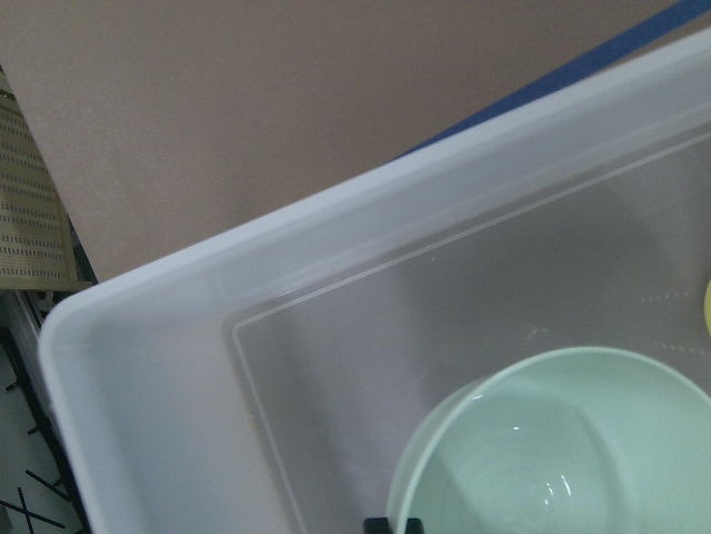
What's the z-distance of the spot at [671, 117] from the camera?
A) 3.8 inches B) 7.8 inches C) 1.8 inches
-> B
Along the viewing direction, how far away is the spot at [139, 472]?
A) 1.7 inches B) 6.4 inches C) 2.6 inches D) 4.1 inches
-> B
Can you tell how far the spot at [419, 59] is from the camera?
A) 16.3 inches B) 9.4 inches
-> B
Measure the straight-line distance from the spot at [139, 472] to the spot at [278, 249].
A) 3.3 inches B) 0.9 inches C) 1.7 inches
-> A
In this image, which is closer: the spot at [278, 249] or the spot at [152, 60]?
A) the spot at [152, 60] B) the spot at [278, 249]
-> B
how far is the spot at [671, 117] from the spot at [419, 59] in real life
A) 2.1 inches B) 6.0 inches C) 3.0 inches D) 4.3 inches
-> D
